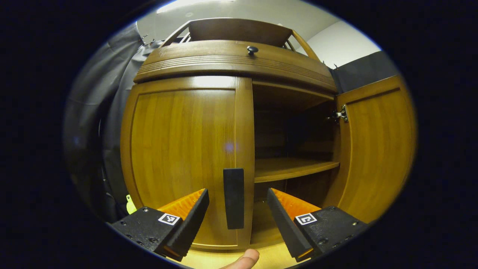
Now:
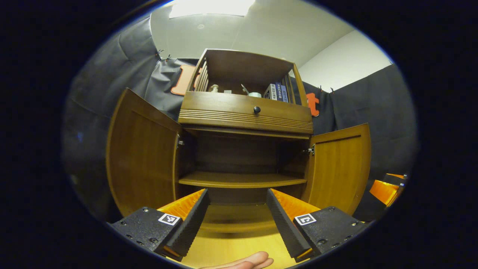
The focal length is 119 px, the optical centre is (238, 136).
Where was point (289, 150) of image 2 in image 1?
[305, 123]
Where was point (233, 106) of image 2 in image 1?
[218, 49]
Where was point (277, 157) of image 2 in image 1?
[288, 135]
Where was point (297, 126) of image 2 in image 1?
[317, 78]
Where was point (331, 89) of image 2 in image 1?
[335, 66]
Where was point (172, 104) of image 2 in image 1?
hidden
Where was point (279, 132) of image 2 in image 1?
[294, 82]
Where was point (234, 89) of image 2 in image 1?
hidden
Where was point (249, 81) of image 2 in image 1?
hidden
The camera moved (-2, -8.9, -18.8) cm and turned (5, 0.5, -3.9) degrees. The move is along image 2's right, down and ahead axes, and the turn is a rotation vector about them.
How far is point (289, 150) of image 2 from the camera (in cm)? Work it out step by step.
In image 1: (305, 123)
Lens distortion: too large to triangulate
Estimated depth ≈ 59.9 cm
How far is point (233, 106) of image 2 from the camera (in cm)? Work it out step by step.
In image 1: (218, 49)
Lens distortion: too large to triangulate
Estimated depth ≈ 40.6 cm
